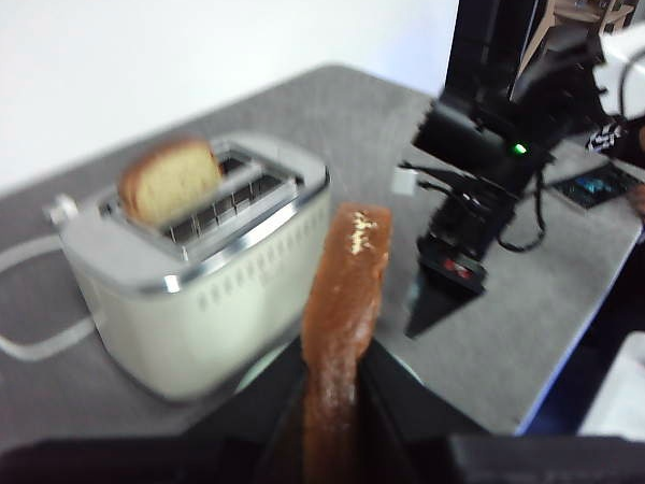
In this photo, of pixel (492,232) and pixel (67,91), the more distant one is pixel (67,91).
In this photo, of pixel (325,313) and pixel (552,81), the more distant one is pixel (552,81).
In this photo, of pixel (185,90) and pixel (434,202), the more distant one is pixel (185,90).
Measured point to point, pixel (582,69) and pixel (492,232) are 14.8 centimeters apart.
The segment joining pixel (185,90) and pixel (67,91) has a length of 22.8 centimeters.
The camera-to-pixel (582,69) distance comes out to 37.0 centimeters.
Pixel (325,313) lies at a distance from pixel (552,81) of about 36.1 centimeters.
